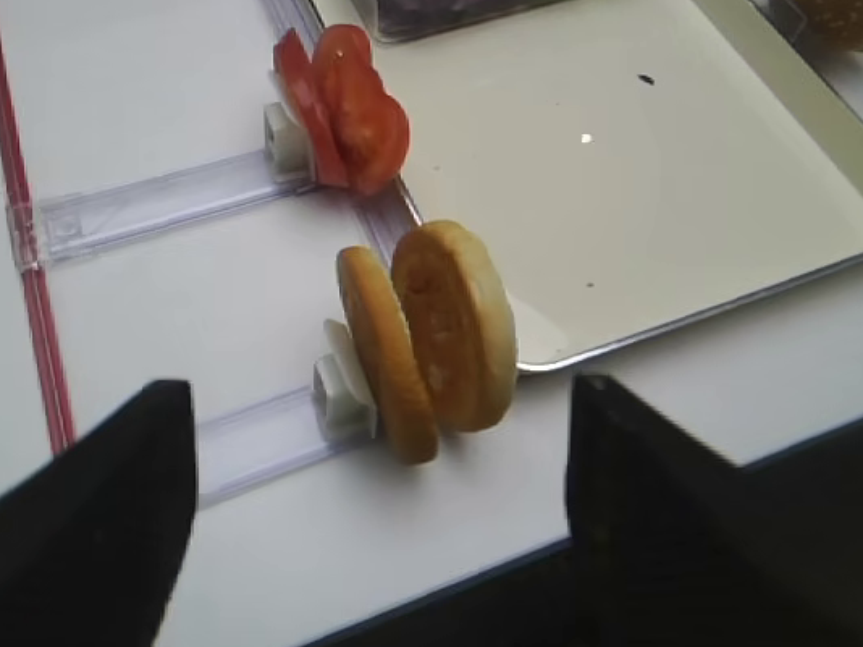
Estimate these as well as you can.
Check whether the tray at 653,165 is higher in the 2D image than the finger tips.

yes

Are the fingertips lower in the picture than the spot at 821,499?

no

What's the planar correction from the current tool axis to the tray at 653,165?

right 15.6 centimetres / down 4.8 centimetres

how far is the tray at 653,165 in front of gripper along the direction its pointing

approximately 32.3 centimetres

